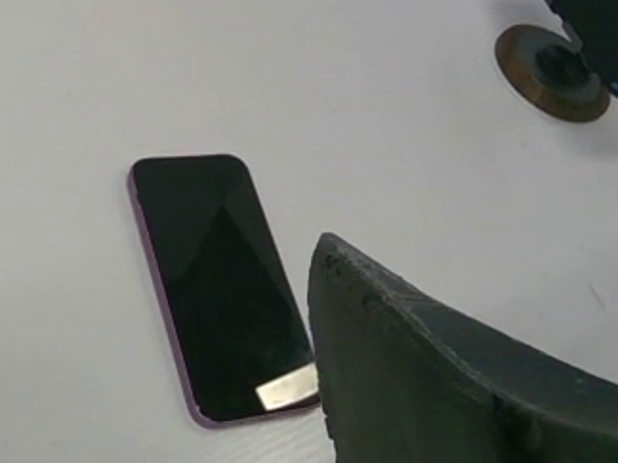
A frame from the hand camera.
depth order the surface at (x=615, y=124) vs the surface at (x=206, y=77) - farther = the surface at (x=615, y=124)
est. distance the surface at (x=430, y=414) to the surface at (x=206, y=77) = 44.0 centimeters
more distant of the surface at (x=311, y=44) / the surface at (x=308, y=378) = the surface at (x=311, y=44)
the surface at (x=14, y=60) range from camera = 44.8 centimeters
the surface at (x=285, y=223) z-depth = 47.4 centimeters
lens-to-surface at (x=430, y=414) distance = 9.0 centimeters
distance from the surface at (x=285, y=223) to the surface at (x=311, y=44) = 15.5 centimeters
